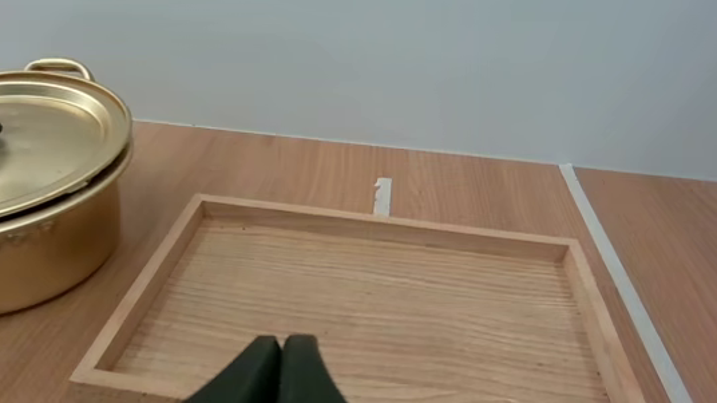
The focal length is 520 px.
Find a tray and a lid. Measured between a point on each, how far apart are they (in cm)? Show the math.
Tray: pixel (468, 340), depth ≈ 28.4 cm
Lid: pixel (6, 142), depth ≈ 29.4 cm
Gap across the image ≈ 28.4 cm
Depth gap = 29.4 - 28.4 = 1.0 cm
Total distance = sqrt(gap across the image^2 + depth gap^2) = sqrt(28.4^2 + 1.0^2) = 28.4 cm
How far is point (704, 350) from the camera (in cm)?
29.8
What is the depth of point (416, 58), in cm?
43.9
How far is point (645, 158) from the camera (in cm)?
46.6
